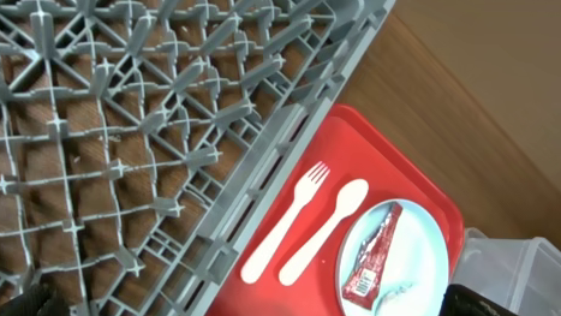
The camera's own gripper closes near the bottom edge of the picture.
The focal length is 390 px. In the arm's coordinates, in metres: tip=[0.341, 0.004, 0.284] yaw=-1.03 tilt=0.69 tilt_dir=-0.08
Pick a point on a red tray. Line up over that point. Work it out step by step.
Red tray: at (294, 311)
Where the gripper would land: (115, 228)
Offset right in the picture ≈ 0.196 m
Offset up in the picture ≈ -0.098 m
Picture right, in the arm's axes = (cos(yaw), sin(yaw)) = (cos(-1.03), sin(-1.03)) = (0.515, -0.857)
Picture up, in the arm's axes = (-sin(yaw), cos(yaw)) = (0.857, 0.515)
Move = offset right * picture right + offset up * picture up = 0.196 * (0.515, -0.857) + (-0.098) * (0.857, 0.515) = (0.017, -0.218) m
New position = tip + move = (0.341, 0.004) + (0.017, -0.218) = (0.358, -0.214) m
Length of the move = sqrt(0.017^2 + (-0.218)^2) = 0.219 m
Already lined up (within 0.02 m)? 0.219 >= 0.02, so no
